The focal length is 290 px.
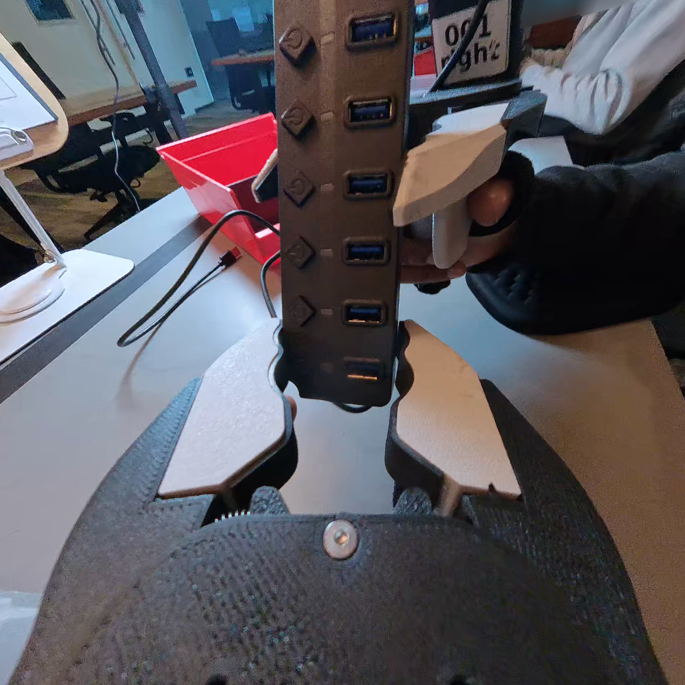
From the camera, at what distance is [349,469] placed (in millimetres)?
204

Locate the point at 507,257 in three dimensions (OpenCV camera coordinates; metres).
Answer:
(0.133, -0.069, 0.232)

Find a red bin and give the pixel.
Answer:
(222, 174)

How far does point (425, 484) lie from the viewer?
0.07 m

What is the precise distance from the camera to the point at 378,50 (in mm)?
87

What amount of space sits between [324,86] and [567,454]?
9.74 inches

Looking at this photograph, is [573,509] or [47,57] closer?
[573,509]

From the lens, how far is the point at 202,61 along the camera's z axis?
15.848 feet

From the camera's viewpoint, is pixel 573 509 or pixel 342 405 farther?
pixel 342 405

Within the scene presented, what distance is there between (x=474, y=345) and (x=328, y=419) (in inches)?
5.86

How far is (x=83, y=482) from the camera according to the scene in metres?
0.22

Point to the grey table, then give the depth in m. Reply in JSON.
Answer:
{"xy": [111, 371], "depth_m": 0.289}

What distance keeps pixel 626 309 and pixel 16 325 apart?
65.5 centimetres

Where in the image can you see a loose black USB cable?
[174, 289]

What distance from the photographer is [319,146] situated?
0.10 m

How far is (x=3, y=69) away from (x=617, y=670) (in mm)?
580

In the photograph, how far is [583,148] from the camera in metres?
0.70

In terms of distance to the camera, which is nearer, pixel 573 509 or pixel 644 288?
pixel 573 509

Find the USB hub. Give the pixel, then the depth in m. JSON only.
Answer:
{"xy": [337, 207], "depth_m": 0.101}

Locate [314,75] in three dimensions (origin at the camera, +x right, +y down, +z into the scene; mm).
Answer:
(-9, -86, 93)

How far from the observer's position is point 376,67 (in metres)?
0.09
